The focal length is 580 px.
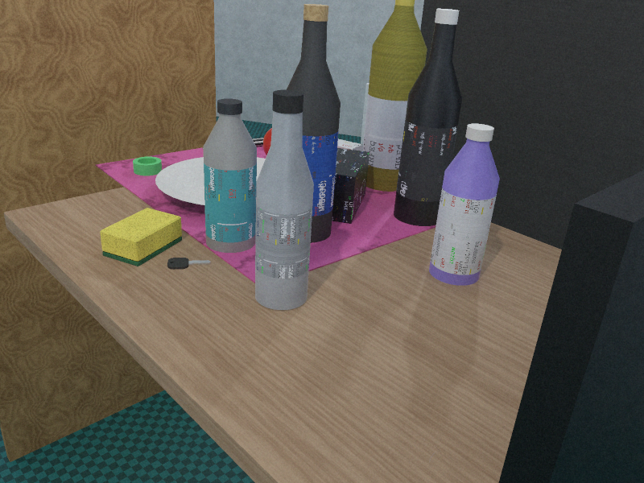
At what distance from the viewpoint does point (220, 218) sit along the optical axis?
731mm

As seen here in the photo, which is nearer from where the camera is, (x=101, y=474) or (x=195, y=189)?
(x=195, y=189)

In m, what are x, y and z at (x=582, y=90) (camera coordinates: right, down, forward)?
(0.496, -0.288, 1.099)

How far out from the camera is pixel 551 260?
79.4 centimetres

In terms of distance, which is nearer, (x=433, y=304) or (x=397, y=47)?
(x=433, y=304)

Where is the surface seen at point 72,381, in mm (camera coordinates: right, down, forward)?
(-606, 341, 1399)

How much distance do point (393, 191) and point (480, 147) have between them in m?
0.34

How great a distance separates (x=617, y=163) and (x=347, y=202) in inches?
22.83

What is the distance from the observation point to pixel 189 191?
36.51 inches

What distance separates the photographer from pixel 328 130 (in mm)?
731

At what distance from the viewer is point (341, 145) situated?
1.10 m

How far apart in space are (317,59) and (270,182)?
0.21 m

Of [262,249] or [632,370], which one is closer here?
[632,370]

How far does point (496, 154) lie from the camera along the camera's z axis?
1.27m

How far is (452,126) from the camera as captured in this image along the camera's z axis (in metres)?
0.81

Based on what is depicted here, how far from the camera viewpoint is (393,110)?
933 millimetres

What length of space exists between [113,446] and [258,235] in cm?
105.9
